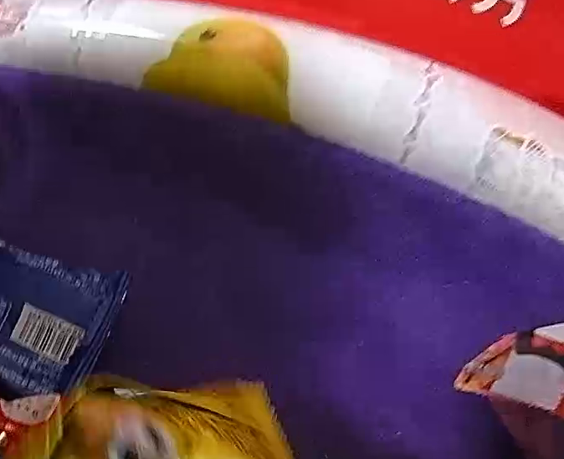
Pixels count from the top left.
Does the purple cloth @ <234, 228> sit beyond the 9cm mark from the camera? Yes.
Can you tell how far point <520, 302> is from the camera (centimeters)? Approx. 17.1cm.
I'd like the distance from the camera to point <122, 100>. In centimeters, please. Approx. 18.0cm.
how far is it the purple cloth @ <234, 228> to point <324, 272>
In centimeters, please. Approx. 3.5cm.
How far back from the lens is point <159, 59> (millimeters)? Approx. 170mm.
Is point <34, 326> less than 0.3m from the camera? Yes.
